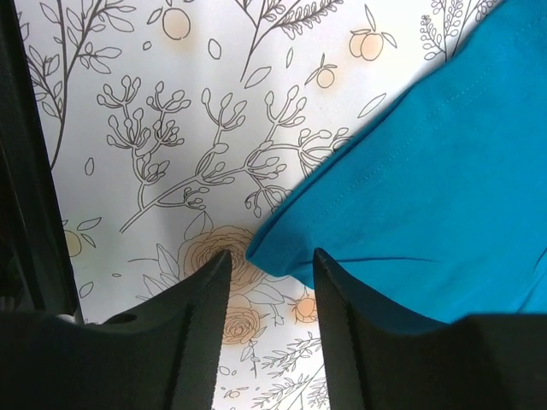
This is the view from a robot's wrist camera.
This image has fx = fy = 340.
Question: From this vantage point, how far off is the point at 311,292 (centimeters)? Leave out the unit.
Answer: 17.4

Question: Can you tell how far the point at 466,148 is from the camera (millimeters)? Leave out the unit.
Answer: 151

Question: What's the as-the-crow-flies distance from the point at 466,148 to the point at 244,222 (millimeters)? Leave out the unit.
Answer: 105

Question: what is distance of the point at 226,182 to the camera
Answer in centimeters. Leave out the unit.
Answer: 13.5

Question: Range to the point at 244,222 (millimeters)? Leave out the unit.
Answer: 146

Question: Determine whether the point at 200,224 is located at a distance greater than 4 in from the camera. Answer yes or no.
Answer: Yes.

